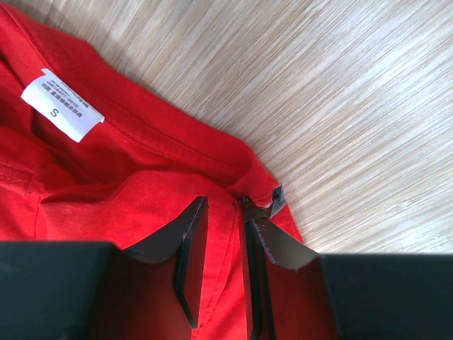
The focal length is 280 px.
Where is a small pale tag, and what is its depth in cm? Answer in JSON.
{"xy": [51, 97], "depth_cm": 10.2}
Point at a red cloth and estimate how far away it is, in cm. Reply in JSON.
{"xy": [114, 185], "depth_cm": 15.9}
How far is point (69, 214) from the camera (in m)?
0.135
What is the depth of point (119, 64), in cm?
13.6
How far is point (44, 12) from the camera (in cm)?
13.1
